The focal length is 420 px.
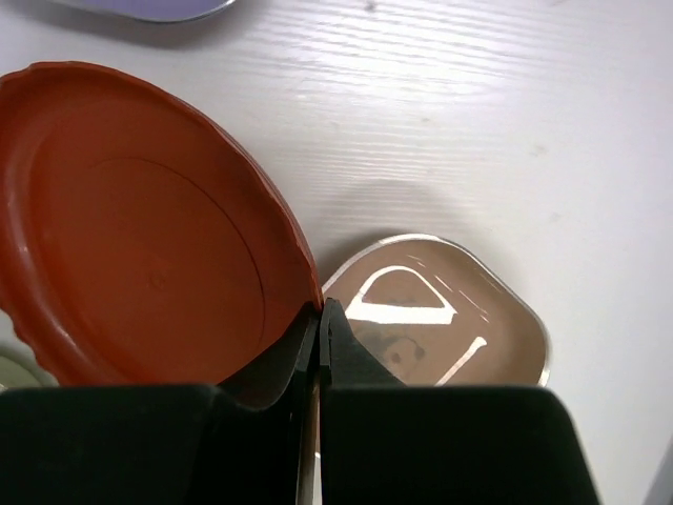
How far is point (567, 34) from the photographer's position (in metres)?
0.21

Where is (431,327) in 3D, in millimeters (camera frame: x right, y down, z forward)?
(58, 45, 260)

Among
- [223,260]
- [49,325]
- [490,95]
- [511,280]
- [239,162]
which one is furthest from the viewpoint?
[511,280]

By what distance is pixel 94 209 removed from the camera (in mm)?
178

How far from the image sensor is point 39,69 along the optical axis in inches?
5.34

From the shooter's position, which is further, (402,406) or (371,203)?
(371,203)

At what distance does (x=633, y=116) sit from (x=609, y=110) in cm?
1.6

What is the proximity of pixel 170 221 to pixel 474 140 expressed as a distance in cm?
16.3

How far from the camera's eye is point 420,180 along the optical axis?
0.23 meters

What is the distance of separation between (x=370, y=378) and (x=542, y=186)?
208mm

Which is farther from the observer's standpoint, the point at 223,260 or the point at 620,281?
the point at 620,281

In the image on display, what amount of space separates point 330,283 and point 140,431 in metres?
0.20

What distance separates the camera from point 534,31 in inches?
8.40

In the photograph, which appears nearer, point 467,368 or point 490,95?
point 490,95

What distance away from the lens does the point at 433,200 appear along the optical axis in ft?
0.78

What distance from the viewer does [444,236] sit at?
245 mm

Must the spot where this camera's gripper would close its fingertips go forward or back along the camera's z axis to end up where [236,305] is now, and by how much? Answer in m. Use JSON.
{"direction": "forward", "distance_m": 0.020}

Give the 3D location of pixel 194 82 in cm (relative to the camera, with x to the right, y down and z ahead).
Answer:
(-7.2, -8.6, 20.5)

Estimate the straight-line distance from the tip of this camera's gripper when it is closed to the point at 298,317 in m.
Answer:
0.03

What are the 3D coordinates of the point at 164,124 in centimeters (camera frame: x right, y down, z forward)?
(-6.2, -4.6, 14.7)

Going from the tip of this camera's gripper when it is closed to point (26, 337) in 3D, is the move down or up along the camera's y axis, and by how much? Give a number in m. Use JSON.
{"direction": "down", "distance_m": 0.019}

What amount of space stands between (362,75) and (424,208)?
0.262 ft

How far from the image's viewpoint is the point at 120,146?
159 mm

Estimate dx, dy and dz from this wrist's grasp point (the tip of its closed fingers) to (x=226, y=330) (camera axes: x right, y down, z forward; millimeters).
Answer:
(-42, 13, 26)

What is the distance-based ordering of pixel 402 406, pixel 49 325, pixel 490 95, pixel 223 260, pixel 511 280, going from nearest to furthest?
pixel 402 406, pixel 223 260, pixel 49 325, pixel 490 95, pixel 511 280

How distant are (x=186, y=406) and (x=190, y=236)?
143mm

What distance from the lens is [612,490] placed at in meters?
0.33
